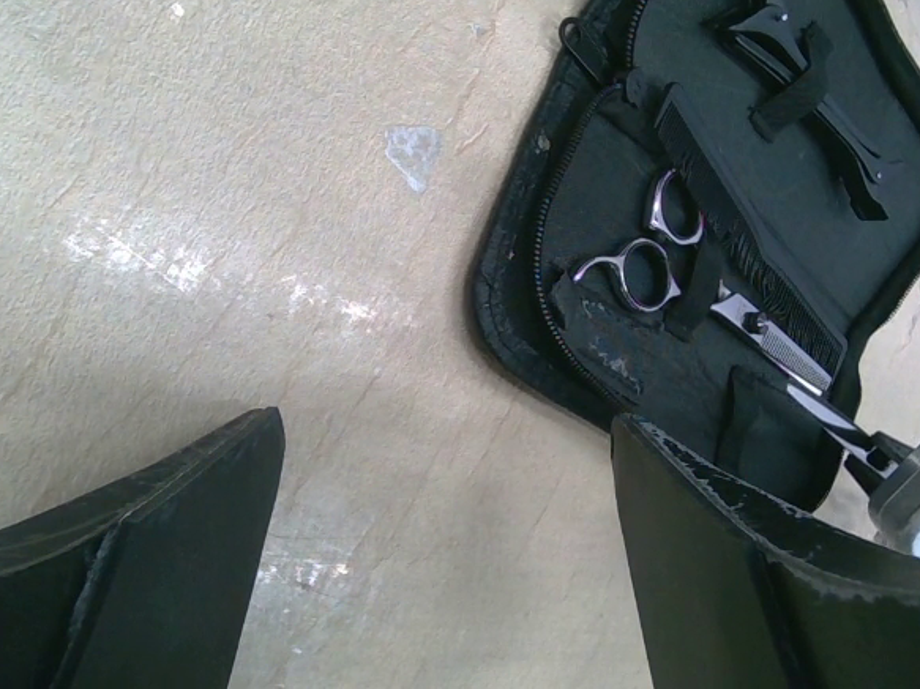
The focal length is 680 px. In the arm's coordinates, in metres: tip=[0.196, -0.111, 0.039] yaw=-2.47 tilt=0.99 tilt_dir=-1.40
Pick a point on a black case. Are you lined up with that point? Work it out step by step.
Black case: at (597, 353)
Where the gripper would land, going straight down: (371, 408)
Offset right in the image ≈ 0.073 m
Offset up in the image ≈ 0.012 m
Image right, in the arm's axes = (cos(yaw), sin(yaw)) = (cos(-2.47), sin(-2.47)) = (-0.783, -0.622)
Image up, in the arm's axes = (-sin(yaw), cos(yaw)) = (0.622, -0.783)
Move = offset right × image right + offset up × image up = 0.073 × (-0.783, -0.622) + 0.012 × (0.622, -0.783) = (-0.050, -0.055) m
Goal = tip + move = (0.196, -0.111) + (-0.050, -0.055) = (0.146, -0.166) m
Length of the move = √((-0.050)² + (-0.055)²) = 0.074 m
Lined up (within 0.02 m)? 0.074 ≥ 0.02, so no
